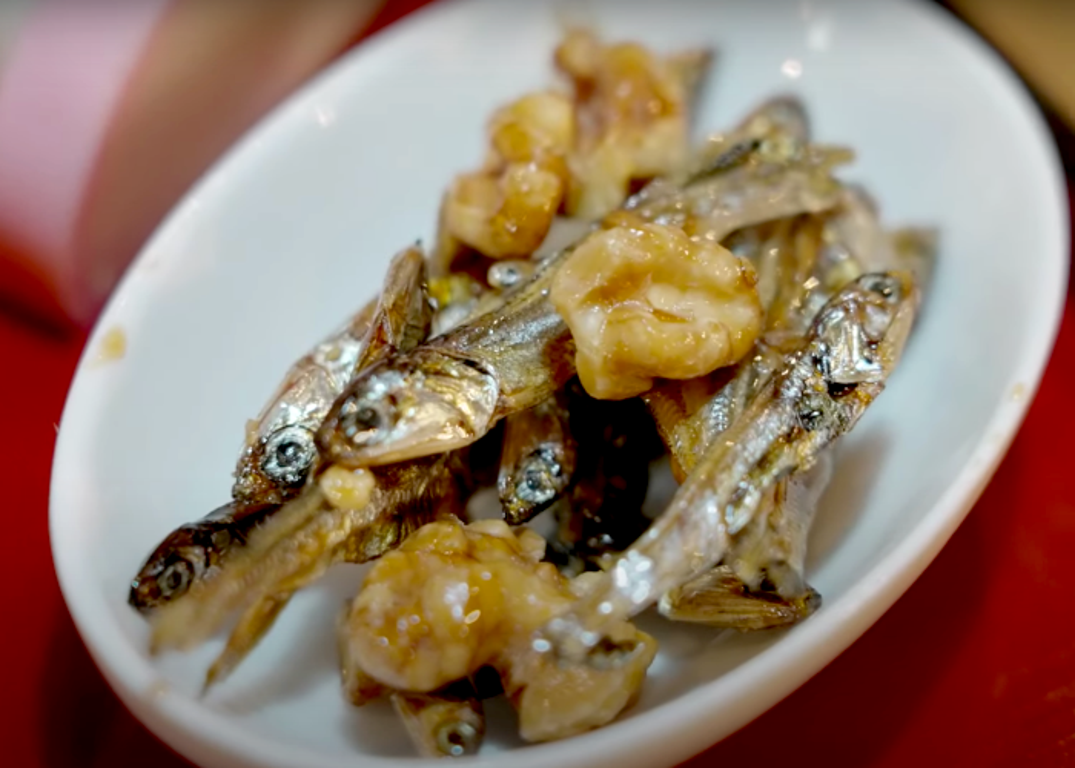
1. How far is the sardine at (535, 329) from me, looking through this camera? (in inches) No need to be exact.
5
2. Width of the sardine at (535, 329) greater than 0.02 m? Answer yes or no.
no
